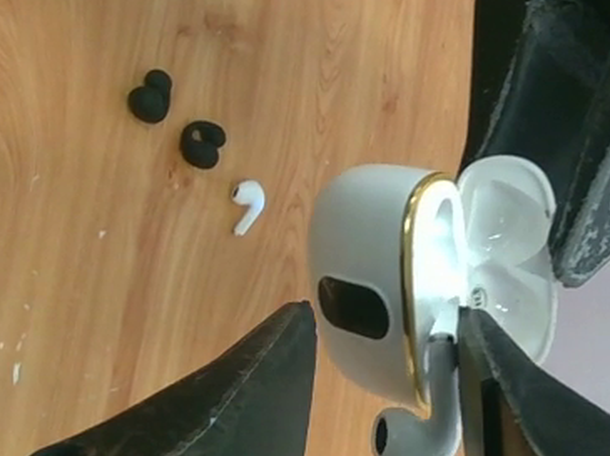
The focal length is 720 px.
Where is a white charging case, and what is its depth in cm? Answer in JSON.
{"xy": [428, 243], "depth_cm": 14.1}
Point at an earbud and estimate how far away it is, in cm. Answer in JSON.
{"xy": [413, 443], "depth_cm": 14.8}
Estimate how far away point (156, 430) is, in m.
0.083
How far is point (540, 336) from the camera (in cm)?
16.0
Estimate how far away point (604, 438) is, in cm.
8.0
